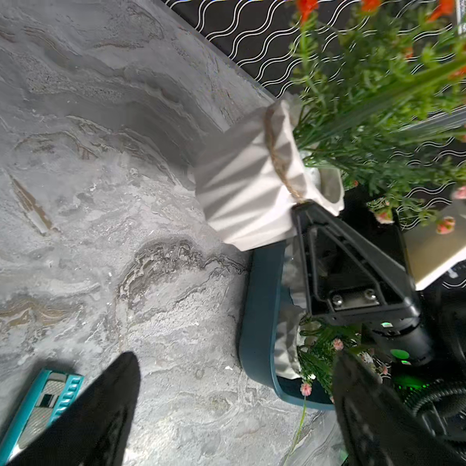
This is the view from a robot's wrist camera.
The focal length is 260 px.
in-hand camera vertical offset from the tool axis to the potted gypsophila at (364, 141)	up 2.1 inches
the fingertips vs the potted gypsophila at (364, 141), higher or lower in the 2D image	lower
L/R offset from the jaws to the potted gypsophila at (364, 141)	right 3.3 inches
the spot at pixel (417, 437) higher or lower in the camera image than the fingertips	lower
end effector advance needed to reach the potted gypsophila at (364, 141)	4.5 inches
